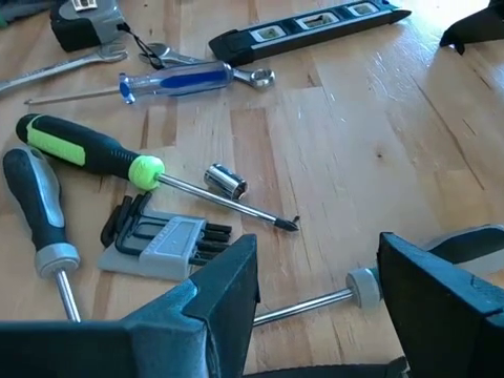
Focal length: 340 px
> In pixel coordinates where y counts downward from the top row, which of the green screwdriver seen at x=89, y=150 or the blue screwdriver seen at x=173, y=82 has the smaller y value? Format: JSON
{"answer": "the blue screwdriver"}
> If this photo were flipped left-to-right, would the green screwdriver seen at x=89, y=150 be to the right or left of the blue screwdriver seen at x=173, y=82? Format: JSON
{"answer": "right"}
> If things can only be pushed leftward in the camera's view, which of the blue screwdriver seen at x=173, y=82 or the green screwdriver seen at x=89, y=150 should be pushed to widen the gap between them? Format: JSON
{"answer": "the green screwdriver"}
